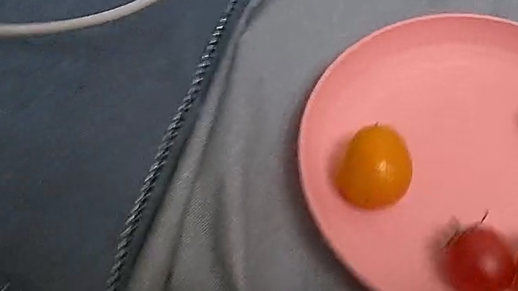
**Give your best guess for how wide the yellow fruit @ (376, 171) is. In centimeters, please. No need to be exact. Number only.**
3

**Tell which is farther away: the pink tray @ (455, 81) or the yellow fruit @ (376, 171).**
pink tray

